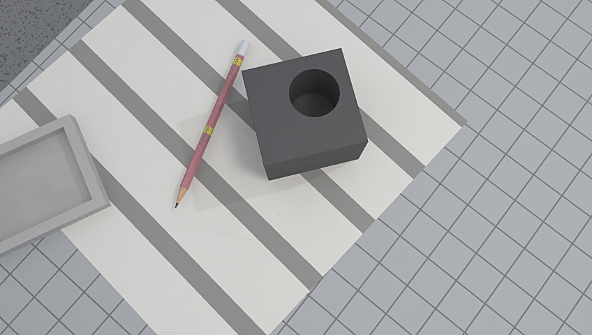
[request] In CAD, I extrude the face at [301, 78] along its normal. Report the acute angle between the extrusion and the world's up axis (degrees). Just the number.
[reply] 90
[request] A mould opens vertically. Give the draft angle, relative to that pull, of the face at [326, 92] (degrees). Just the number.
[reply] 0
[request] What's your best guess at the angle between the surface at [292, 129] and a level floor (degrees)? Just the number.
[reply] 0
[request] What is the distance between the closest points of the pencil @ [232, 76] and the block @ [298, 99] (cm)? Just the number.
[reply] 1.5
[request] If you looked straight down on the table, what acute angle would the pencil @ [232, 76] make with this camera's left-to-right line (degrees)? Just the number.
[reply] 70
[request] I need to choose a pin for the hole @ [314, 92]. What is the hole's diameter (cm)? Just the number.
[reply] 3.5
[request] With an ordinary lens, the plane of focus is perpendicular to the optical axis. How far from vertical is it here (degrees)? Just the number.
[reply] 78
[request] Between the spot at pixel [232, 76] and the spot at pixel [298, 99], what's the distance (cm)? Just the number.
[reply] 5.7
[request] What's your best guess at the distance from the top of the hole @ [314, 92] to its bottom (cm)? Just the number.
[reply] 4.6
